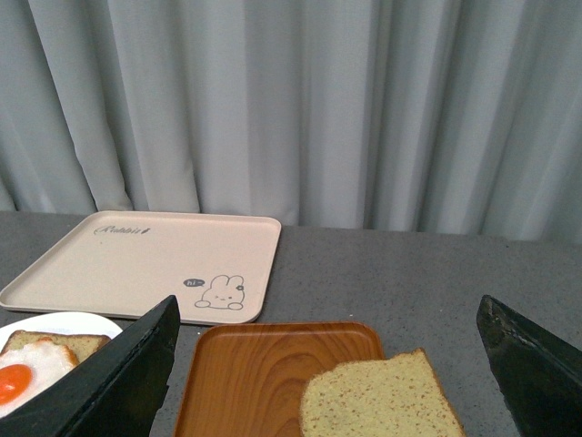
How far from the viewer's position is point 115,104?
618mm

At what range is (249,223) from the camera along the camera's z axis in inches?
27.66

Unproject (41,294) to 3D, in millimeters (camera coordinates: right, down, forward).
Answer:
(-371, 107, 533)

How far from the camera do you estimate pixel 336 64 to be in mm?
552

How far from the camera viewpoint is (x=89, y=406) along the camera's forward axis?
2.47 inches

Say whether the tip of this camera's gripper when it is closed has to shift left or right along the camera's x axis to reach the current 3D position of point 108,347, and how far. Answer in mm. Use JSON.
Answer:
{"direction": "left", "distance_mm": 47}

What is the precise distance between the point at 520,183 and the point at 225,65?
0.542 m

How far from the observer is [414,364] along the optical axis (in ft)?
1.262

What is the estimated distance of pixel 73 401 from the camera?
2.47 inches

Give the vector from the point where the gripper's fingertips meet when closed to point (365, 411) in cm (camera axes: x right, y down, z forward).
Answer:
(6.3, 16.0, 24.8)

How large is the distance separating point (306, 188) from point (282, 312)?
0.876 ft

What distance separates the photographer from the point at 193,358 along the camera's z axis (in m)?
0.421

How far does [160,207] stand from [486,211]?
0.630 meters

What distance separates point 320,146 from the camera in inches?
24.90

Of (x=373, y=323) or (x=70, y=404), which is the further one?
(x=373, y=323)

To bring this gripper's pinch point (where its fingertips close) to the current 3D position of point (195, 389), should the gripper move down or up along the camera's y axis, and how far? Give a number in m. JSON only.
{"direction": "down", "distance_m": 0.161}

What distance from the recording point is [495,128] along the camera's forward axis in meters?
0.582

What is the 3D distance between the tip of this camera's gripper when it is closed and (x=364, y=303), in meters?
0.436

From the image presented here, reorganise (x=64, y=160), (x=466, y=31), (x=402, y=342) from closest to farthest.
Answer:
(x=402, y=342), (x=466, y=31), (x=64, y=160)

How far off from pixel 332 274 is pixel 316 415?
0.815ft

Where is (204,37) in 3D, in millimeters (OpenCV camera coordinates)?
(-132, -279, 542)

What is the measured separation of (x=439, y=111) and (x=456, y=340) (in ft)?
1.210

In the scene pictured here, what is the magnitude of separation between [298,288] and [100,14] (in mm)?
514

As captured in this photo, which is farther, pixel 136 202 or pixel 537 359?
pixel 136 202

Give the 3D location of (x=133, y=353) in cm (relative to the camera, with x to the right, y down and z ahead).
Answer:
(-3.3, 2.7, 7.5)

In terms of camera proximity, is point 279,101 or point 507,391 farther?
point 279,101

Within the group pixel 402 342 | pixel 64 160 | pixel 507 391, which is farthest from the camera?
pixel 64 160
